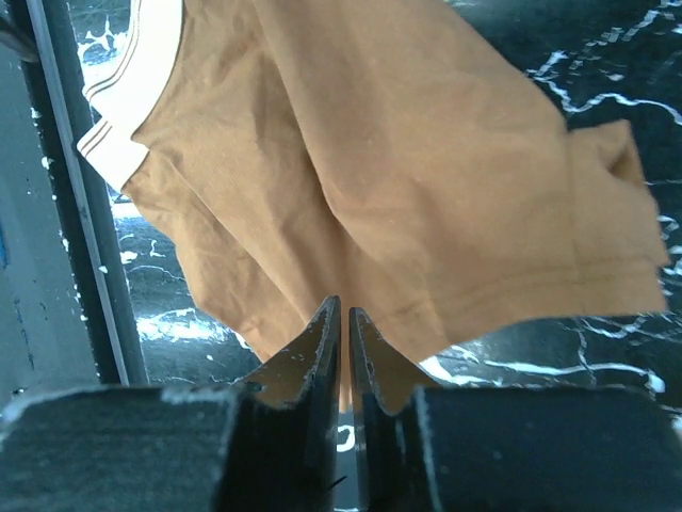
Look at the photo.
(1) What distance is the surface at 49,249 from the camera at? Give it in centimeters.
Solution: The surface at 49,249 sits about 26.6 cm away.
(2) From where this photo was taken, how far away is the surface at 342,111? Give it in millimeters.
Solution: The camera is 163 mm from the surface at 342,111.
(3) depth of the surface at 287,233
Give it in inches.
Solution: Depth: 6.7 in.
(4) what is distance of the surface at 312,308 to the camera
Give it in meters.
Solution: I'd estimate 0.178 m.
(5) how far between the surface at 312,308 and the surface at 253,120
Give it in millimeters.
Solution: They're about 83 mm apart.
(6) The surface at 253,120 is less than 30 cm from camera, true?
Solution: Yes.
